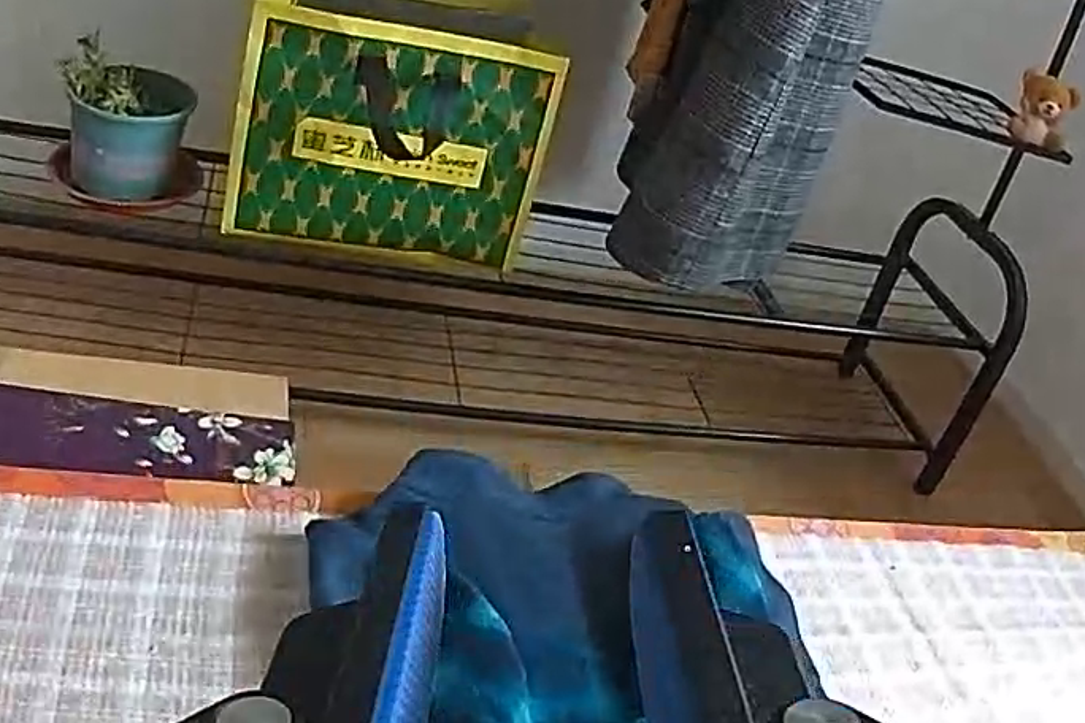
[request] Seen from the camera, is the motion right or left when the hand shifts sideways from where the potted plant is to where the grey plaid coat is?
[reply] right
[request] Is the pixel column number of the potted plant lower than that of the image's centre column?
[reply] yes
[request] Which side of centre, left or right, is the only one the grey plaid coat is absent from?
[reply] left
